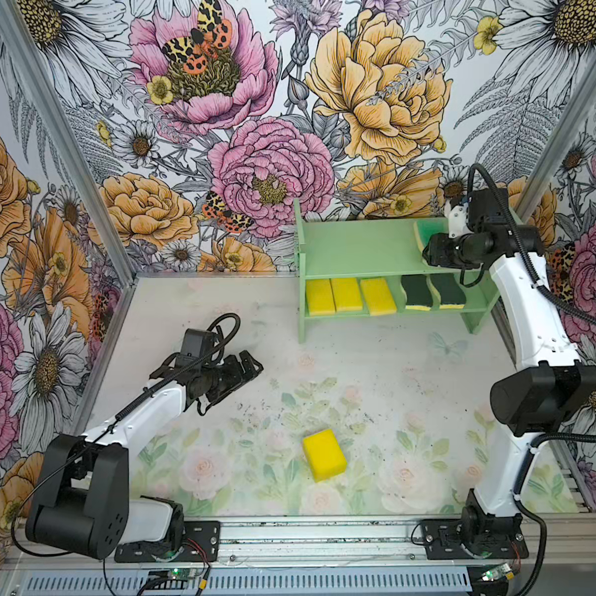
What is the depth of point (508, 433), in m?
0.571
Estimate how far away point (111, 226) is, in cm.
112.9
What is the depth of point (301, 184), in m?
1.044
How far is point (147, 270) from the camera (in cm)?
129.0
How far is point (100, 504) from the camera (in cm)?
42.6
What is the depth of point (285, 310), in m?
1.126
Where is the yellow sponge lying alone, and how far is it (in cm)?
(326, 459), 82.3 cm
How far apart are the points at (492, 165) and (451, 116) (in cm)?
19.7
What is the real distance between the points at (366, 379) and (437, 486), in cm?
29.3
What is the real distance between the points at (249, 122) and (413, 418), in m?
0.830
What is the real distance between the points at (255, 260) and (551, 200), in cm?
85.7
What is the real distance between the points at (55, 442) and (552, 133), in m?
1.200
